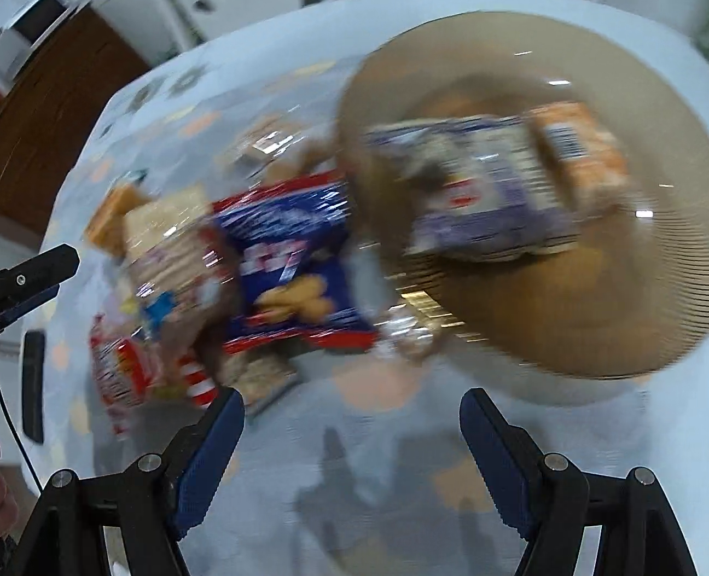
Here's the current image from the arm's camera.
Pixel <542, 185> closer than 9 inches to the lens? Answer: Yes
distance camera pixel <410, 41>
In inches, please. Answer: ~7.3 inches
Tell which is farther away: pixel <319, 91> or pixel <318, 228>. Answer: Pixel <319, 91>
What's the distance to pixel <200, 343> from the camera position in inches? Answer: ~7.9 inches
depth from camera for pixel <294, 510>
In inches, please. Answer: ~7.2 inches
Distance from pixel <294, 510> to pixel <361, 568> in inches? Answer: ~2.4 inches
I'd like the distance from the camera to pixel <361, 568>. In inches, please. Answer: ~6.3 inches
